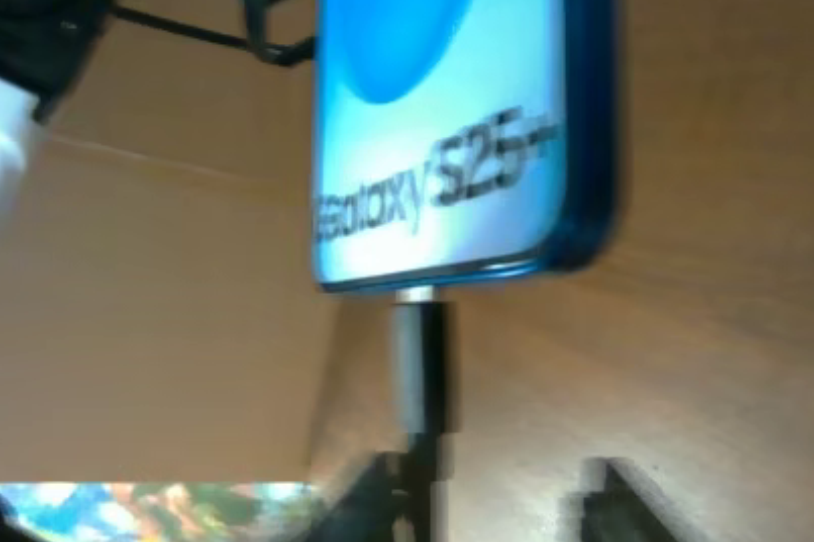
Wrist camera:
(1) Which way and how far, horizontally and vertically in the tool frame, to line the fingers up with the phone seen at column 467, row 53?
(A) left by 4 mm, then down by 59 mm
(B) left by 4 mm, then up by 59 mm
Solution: (B)
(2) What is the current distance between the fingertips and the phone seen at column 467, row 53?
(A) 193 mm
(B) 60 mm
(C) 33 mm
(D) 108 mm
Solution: (B)
